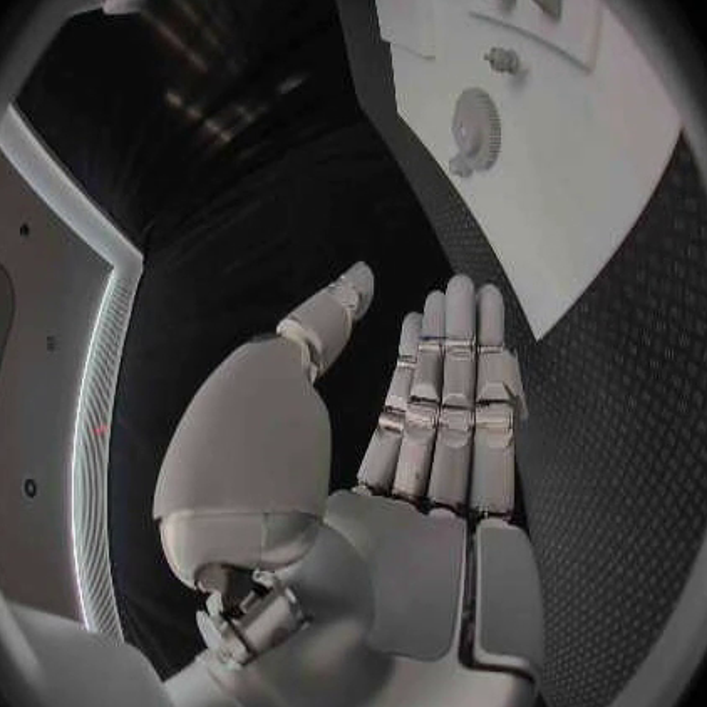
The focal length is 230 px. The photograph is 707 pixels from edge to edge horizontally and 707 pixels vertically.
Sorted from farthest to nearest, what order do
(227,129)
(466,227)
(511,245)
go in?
(227,129) > (466,227) > (511,245)

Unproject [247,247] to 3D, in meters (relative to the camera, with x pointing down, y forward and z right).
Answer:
(-0.522, 1.241, -0.639)

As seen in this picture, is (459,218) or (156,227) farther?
(156,227)

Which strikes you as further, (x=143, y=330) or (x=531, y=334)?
(x=143, y=330)

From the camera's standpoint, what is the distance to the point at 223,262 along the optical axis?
1244 millimetres

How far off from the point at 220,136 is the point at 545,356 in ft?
5.438

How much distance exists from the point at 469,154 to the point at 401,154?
211mm

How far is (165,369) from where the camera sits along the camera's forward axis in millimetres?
1203

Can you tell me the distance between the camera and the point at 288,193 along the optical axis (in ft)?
4.106

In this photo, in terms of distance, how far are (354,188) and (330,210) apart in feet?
0.585

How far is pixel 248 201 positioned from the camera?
1266 millimetres

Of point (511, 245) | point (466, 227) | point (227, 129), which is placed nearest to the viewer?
point (511, 245)

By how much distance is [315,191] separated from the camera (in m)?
1.239

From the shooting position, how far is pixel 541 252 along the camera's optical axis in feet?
0.452

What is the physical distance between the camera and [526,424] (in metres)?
0.211

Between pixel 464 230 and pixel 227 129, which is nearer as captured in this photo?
pixel 464 230

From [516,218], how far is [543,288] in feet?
0.172

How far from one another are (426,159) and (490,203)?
12.9 cm

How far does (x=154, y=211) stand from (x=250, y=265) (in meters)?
0.793

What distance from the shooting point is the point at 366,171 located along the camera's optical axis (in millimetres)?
1226

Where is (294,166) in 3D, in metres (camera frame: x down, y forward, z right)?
(-0.970, 1.266, -0.375)

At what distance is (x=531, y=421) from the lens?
0.201 meters

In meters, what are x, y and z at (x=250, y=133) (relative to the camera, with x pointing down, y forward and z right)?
(-1.115, 1.097, -0.631)
